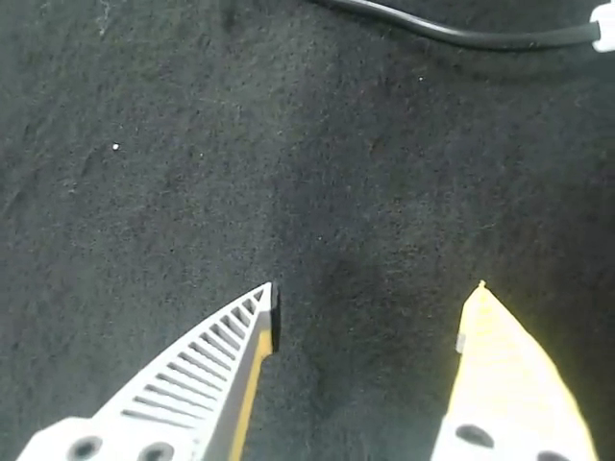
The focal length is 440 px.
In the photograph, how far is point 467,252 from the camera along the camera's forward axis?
5.31 inches

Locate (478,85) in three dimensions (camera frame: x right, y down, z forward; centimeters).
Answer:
(5.6, -4.3, 13.7)

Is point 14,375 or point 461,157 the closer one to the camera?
point 461,157

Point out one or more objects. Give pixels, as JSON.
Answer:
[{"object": "black cord", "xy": [461, 36]}]

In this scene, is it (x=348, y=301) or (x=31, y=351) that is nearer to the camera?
(x=348, y=301)

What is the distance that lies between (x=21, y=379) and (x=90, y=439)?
13.0 cm

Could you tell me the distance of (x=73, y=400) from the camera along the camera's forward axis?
170 mm

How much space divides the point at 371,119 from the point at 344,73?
19 millimetres

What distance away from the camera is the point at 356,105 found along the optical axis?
0.480 feet

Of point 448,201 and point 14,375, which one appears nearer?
point 448,201

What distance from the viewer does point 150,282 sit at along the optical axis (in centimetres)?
16.4

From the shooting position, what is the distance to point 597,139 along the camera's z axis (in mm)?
127

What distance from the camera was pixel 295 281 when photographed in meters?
0.149

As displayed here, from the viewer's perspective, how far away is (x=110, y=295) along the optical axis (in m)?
0.168

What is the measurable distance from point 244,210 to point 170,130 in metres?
0.043

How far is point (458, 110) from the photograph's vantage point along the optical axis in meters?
0.138

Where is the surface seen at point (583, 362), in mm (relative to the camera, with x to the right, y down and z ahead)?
(82, 39, 125)
